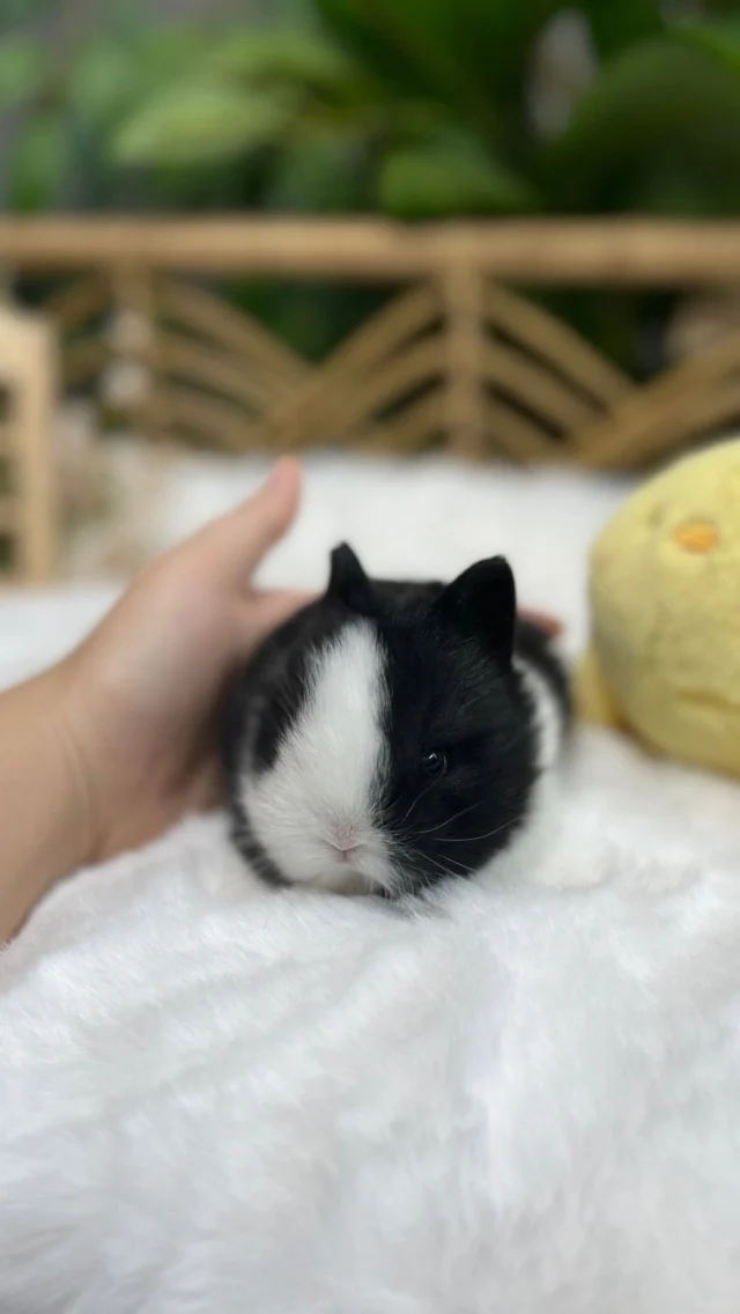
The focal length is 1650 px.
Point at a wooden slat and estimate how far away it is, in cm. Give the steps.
Position in the image: (464, 360)
Endpoints: (463, 264), (467, 455)
Span in the image = √((467 - 463)² + (455 - 264)²) = 191 px
Real span ≈ 9.4 cm
Distance from the camera = focal length × real span / span in the image = 1650 × 9.4 / 191 = 81.2 cm
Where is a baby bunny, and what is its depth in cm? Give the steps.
Position in the image: (393, 733)
Endpoints: (241, 851), (535, 626)
Span in the image = √((535 - 241)² + (851 - 626)²) = 370 px
Real span ≈ 9.0 cm
Distance from the camera = focal length × real span / span in the image = 1650 × 9.0 / 370 = 40.1 cm
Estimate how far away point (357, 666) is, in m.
0.39
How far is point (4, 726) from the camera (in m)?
0.45
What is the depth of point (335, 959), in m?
0.39
